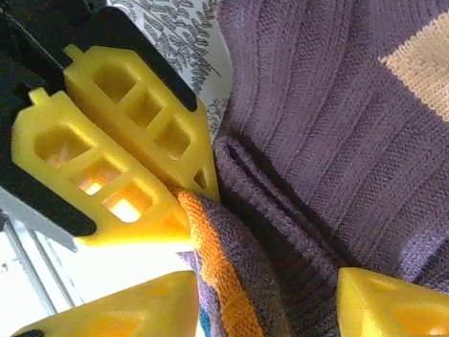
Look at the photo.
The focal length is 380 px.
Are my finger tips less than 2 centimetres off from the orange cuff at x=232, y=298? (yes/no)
Yes
